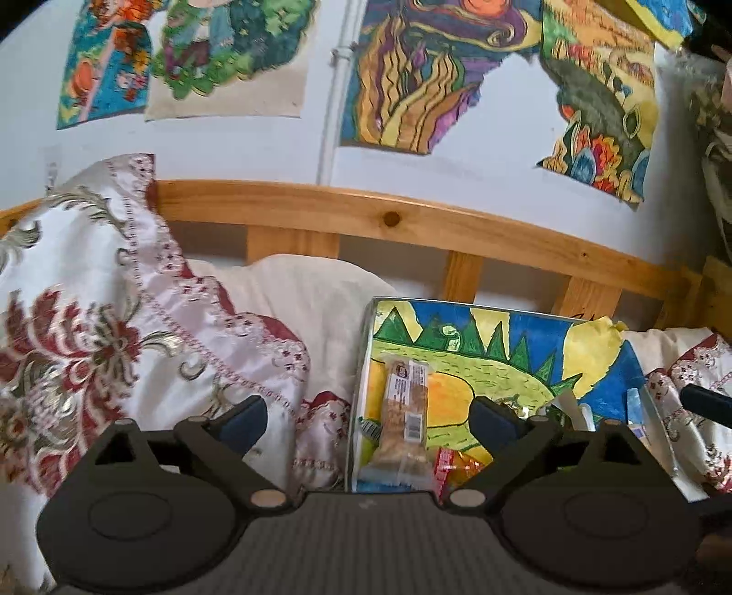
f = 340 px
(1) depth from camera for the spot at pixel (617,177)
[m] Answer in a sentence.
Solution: The spot at pixel (617,177) sits 0.42 m from the camera.
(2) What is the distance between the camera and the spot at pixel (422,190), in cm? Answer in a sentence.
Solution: The distance between the lens and the spot at pixel (422,190) is 45 cm.
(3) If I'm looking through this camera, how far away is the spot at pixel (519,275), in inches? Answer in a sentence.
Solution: The z-distance from the camera to the spot at pixel (519,275) is 17 in.
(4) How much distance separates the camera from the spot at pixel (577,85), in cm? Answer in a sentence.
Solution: Seen from the camera, the spot at pixel (577,85) lies at a depth of 36 cm.
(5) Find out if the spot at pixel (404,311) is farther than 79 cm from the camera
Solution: No
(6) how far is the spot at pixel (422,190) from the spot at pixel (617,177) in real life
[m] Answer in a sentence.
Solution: Going straight from the spot at pixel (617,177) to the spot at pixel (422,190) covers 0.35 m.
